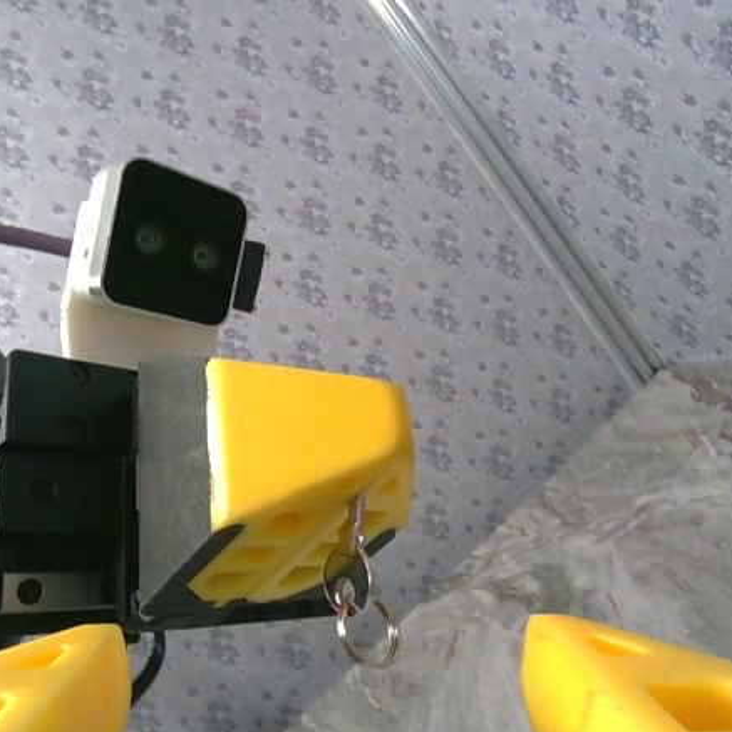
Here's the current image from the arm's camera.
Along the direction of approach, how far does the key at column 350, row 568 lie ahead of the tips, in millimetres? Roughly is fine. Tell me briefly. 36 mm in the pointing direction.
The key at column 350, row 568, left or right of the fingertips, and how much, in millimetres? Roughly is fine. Tell me briefly. 6 mm right, more or less.
